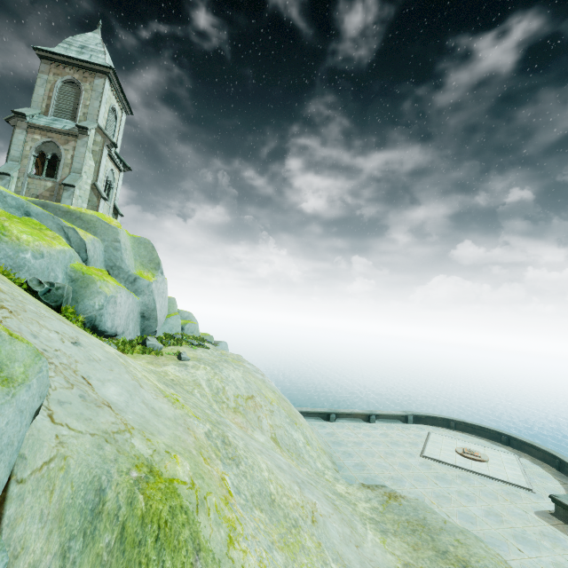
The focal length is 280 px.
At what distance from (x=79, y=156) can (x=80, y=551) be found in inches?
1046

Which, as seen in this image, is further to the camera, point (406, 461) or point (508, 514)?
point (406, 461)

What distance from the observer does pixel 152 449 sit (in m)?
5.27

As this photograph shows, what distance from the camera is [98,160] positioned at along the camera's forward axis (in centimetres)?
2331

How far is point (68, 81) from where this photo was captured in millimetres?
23469

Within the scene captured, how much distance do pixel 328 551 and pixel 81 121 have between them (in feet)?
103

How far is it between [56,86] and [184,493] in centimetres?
3157

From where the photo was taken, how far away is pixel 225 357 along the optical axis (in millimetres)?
19797

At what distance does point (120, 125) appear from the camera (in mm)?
27875

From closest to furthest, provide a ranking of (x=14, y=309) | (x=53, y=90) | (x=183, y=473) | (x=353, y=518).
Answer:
(x=183, y=473) < (x=14, y=309) < (x=353, y=518) < (x=53, y=90)

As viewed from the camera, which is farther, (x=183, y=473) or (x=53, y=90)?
(x=53, y=90)

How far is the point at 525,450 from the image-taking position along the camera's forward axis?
21359 mm

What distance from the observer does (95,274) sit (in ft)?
45.4

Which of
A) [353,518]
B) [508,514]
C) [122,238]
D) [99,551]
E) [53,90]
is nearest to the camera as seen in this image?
[99,551]

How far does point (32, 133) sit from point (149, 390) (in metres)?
25.7

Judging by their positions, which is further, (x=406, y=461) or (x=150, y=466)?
(x=406, y=461)

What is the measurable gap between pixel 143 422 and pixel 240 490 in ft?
9.84

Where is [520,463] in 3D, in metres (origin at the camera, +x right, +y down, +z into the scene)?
(15.89, 12.07, 19.08)

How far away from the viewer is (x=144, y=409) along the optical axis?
21.5ft

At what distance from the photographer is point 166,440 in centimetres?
593

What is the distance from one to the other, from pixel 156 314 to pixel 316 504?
1414 centimetres

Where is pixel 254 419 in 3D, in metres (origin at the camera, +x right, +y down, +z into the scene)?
(-1.45, 6.58, 13.81)

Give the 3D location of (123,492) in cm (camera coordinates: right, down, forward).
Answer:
(-238, 310, 423)
